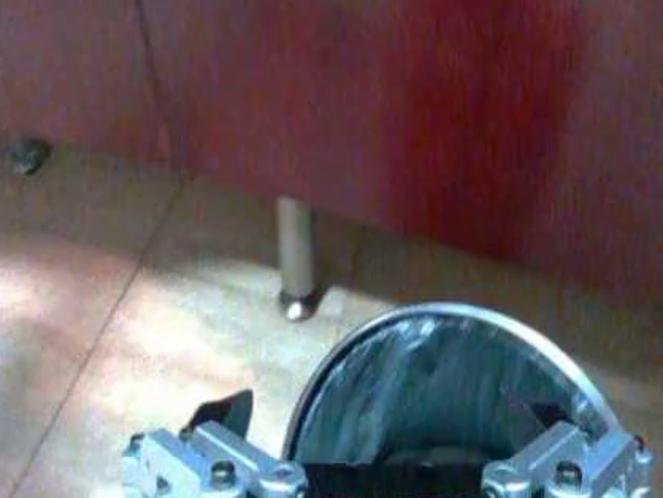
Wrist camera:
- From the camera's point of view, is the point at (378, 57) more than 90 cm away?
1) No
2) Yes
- 1
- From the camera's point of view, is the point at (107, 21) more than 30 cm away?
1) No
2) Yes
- 2
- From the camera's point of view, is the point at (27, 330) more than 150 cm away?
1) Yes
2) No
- 2
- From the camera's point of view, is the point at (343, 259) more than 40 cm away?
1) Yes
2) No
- 1
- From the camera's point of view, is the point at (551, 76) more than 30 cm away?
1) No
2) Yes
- 2
